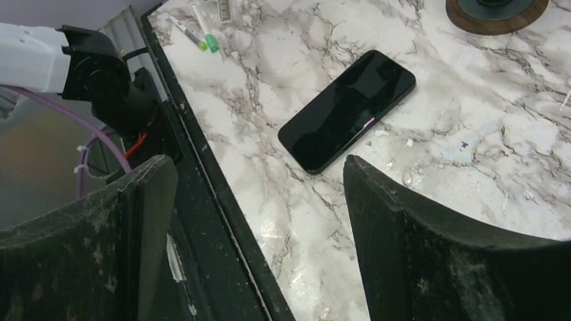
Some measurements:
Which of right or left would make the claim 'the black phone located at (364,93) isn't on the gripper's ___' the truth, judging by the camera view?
left
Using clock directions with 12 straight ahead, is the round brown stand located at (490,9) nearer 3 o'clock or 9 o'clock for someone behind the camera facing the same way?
3 o'clock
